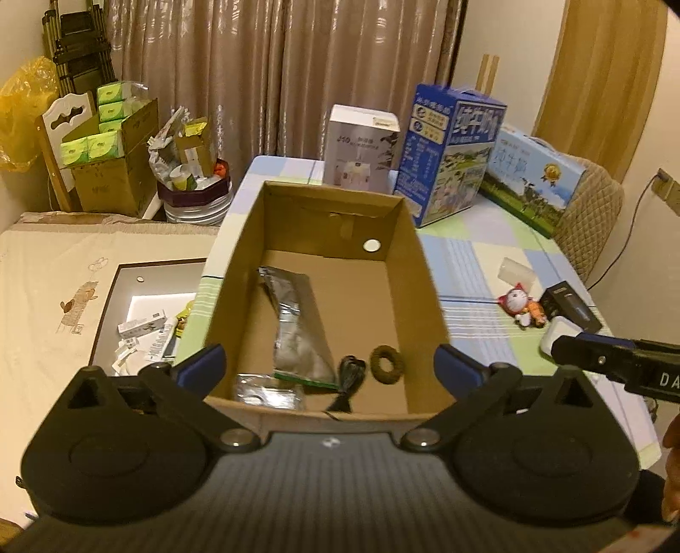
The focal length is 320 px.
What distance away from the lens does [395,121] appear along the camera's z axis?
22.52 inches

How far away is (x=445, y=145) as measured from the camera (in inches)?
19.94

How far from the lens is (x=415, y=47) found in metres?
1.22

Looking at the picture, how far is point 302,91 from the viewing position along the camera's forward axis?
143.0cm

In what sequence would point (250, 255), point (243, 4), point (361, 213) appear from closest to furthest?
point (250, 255), point (361, 213), point (243, 4)

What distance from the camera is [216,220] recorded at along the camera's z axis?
115.8 centimetres

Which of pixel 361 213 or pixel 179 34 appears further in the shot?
pixel 179 34

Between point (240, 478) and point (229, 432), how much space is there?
15 millimetres

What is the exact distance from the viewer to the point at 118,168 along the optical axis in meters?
0.88

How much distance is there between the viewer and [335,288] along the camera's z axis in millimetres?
481

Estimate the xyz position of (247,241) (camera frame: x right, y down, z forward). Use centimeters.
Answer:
(-10.2, -3.3, 38.0)

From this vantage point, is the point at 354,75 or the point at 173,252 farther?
the point at 354,75

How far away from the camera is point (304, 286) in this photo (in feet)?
1.39

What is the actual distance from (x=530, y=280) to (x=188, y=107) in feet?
5.65

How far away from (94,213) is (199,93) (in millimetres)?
875

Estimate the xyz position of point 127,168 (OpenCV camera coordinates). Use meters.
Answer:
(-0.710, -0.349, 0.901)

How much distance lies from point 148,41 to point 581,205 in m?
2.09
